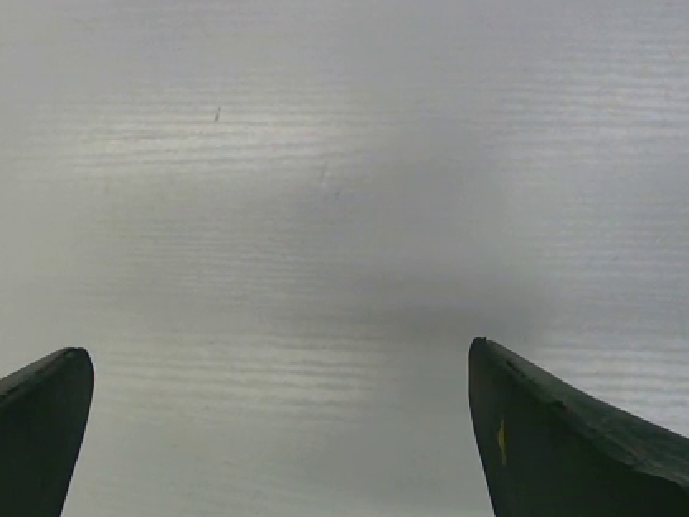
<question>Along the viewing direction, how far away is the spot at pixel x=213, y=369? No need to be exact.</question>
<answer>235 millimetres</answer>
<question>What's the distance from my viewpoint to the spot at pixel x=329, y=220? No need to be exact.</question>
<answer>221 millimetres</answer>
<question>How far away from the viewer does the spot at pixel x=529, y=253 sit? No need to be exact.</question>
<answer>211 millimetres</answer>
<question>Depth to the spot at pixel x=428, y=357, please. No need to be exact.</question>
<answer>221 millimetres</answer>
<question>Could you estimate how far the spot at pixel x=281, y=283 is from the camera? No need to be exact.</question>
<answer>227 millimetres</answer>
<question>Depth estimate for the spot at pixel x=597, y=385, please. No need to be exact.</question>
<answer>213 millimetres</answer>
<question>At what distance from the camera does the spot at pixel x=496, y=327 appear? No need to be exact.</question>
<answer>216 millimetres</answer>
